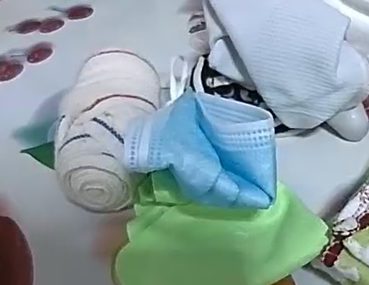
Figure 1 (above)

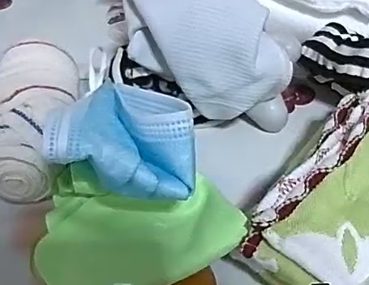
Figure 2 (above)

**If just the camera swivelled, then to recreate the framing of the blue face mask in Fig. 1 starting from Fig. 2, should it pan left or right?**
left

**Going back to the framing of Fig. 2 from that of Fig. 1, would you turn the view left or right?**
right

